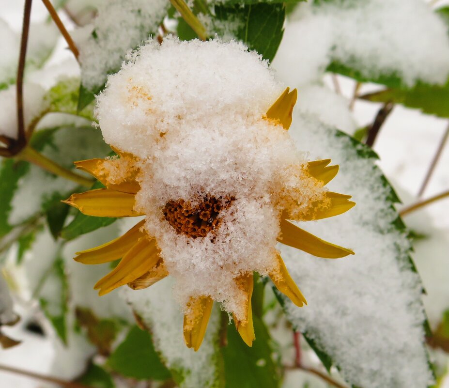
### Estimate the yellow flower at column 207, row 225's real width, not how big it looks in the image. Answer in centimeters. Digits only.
5.6

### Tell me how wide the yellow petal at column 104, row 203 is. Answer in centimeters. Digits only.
0.6

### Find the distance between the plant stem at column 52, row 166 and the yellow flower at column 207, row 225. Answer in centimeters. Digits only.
6.8

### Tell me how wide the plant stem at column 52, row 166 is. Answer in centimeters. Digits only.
0.3

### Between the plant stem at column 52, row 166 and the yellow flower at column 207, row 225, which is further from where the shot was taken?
plant stem

